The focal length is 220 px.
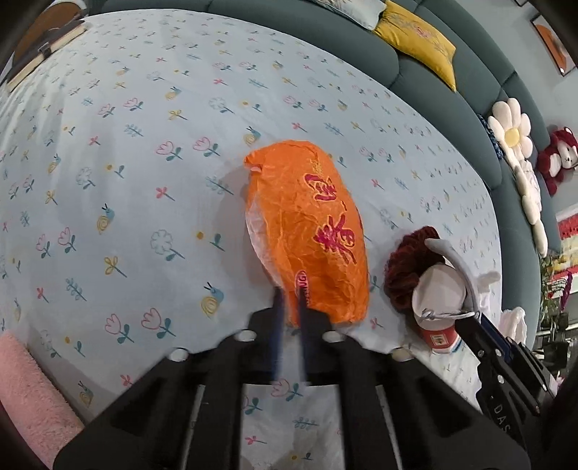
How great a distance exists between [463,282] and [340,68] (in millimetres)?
334

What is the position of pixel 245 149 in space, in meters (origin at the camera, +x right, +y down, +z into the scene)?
(-0.036, -0.070, 0.172)

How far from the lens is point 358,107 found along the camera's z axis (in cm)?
24.7

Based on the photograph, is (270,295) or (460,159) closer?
(270,295)

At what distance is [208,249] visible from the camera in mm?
141

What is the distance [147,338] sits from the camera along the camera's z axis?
11.0 cm

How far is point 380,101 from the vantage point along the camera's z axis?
0.904ft

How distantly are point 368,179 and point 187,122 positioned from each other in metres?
0.179

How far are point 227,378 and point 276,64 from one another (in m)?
0.310

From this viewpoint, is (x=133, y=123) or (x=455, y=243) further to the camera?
(x=455, y=243)

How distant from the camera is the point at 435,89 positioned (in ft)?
1.821

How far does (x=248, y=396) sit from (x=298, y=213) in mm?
127

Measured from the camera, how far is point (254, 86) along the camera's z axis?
197 millimetres

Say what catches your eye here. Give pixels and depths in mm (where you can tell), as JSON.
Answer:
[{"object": "crinkled orange plastic bag", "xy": [311, 231], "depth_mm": 132}, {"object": "flowered tablecloth", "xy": [126, 163], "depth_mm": 133}, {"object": "red-and-white paper cup", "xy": [439, 297], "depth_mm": 143}, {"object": "pink towel", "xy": [33, 398]}]

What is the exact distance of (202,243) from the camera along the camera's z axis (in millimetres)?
140

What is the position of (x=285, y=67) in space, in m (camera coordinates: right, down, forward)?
(-0.005, -0.215, 0.226)

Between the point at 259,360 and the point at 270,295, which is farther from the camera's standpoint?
the point at 270,295

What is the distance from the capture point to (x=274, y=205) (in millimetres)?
131
